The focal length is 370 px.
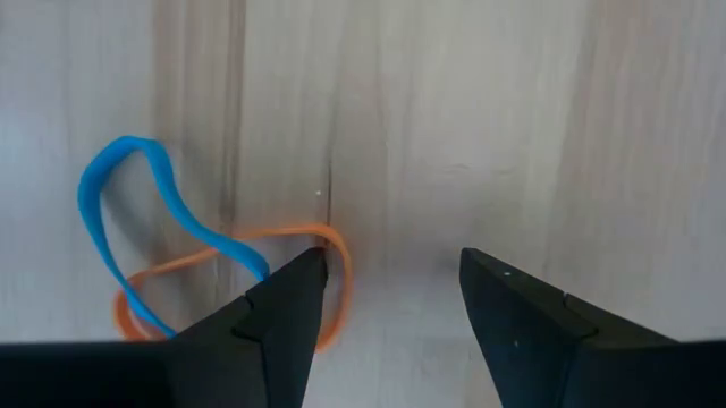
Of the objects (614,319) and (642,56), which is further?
(642,56)

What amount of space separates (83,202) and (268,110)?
0.181 feet

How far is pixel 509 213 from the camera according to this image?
108 millimetres

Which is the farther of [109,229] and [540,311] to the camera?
[109,229]

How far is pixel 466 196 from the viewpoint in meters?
0.11

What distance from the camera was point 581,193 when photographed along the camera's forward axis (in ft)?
0.35

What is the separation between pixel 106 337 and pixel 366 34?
116mm

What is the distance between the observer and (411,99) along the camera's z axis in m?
0.10

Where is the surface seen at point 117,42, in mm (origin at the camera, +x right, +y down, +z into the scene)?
(-64, -42, 96)

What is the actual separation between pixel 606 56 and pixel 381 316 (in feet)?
0.32

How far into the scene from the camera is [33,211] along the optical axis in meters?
0.10

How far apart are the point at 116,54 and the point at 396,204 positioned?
0.09 metres

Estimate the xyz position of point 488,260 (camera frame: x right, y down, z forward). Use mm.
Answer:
(33, 15, 96)

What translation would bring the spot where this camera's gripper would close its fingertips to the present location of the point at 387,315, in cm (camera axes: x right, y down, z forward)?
(-0.3, 1.6, 0.2)

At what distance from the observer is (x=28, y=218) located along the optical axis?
0.10m

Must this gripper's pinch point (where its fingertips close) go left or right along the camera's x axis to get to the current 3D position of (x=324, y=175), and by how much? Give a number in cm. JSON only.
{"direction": "left", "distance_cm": 2.1}

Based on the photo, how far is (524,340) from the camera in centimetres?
7.3

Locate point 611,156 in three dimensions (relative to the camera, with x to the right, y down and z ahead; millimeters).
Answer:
(73, -13, 106)

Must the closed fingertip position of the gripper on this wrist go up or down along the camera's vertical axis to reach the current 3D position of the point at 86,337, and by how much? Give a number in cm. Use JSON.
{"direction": "down", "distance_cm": 2.2}

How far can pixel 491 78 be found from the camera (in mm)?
101

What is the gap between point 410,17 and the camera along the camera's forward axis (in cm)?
9.8

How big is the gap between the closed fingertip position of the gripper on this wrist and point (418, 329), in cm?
2.2

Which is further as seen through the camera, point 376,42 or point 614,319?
point 376,42

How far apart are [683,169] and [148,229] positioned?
0.16m

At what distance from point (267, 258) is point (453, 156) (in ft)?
0.20
